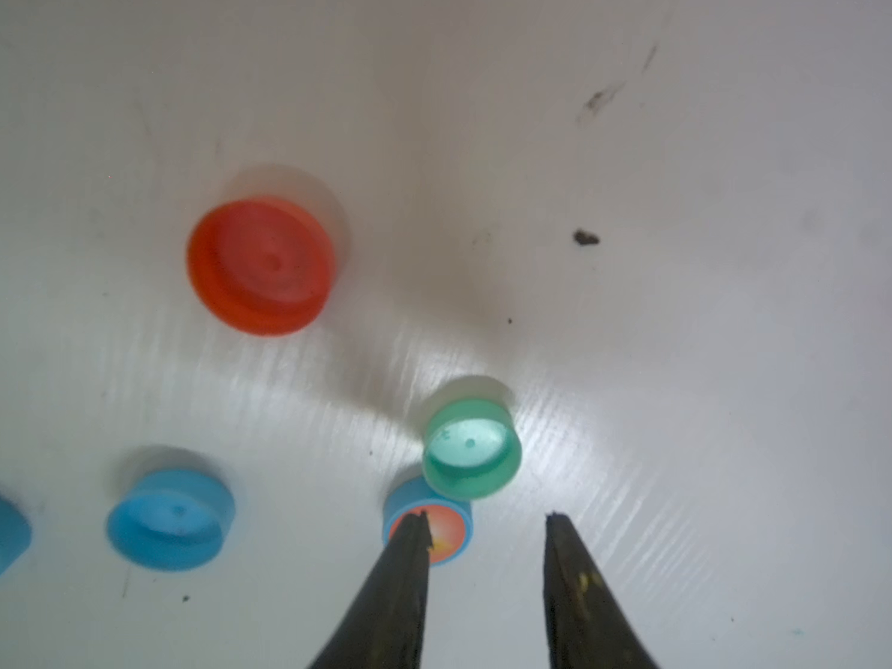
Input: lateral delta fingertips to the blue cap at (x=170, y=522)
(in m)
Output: 0.083 m left
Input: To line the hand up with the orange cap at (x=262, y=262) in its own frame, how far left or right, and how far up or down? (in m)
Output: 0.047 m left, 0.057 m up
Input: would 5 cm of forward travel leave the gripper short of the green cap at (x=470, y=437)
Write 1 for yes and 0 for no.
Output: 0
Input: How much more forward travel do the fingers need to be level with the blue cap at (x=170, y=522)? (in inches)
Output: 0.3 in
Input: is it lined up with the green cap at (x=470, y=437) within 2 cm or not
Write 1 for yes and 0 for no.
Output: 1
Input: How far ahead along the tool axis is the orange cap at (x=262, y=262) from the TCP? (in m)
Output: 0.017 m
